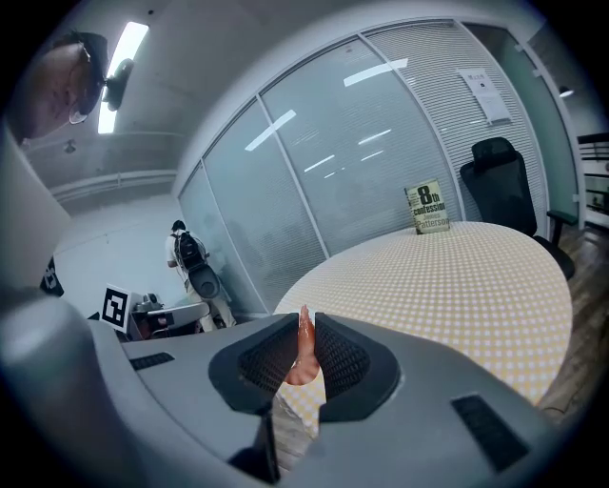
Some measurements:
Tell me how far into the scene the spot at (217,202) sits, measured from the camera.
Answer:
~157.0 centimetres
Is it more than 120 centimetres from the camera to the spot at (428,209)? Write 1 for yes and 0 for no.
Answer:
0
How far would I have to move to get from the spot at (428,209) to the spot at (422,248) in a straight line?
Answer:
~21.2 centimetres
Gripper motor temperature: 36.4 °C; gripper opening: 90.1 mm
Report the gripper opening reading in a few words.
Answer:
90.1 mm
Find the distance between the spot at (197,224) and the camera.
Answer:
~189.6 centimetres
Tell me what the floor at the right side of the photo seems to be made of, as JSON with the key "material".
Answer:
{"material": "wood or wood-look planks"}
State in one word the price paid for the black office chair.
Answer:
Unknown
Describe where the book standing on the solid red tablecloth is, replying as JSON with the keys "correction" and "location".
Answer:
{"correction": "the tablecloth is not solid red; it is checked in yellow and white", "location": "near the far edge of the table, in front of the glass partition"}
